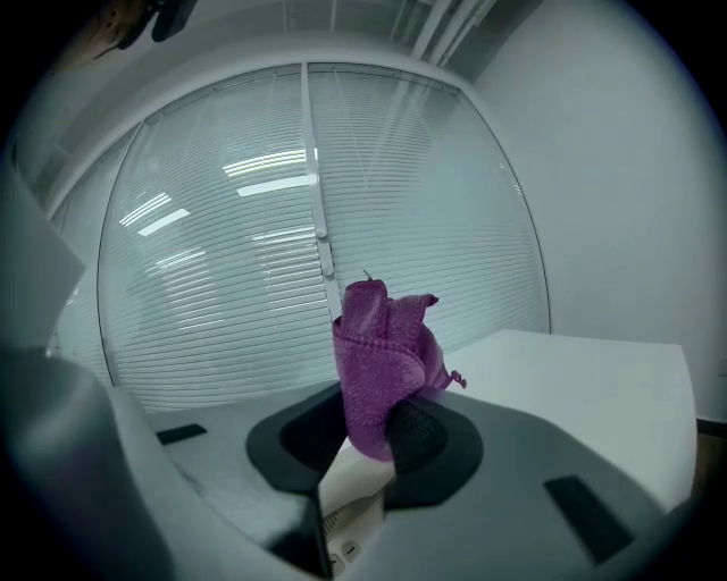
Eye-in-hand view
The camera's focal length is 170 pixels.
For this image, is the purple cloth located at 381,346 less than 60 mm away from the camera? Reply YES or NO.
NO

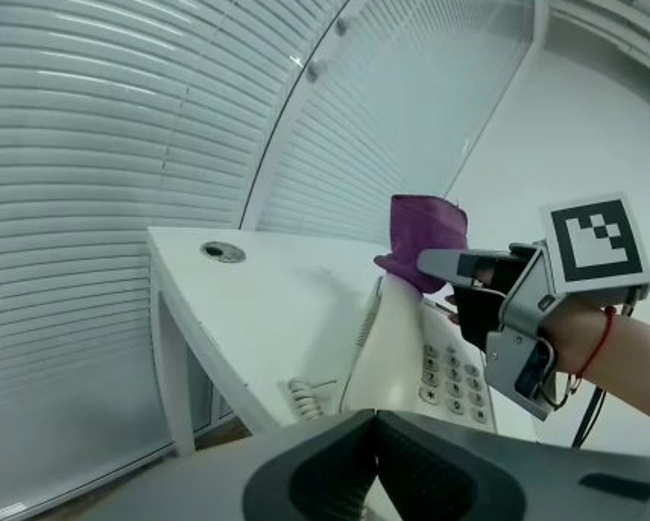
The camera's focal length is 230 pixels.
For this image, is the telephone located at 400,351 less than 300 mm away from the camera? Reply YES or NO.
YES

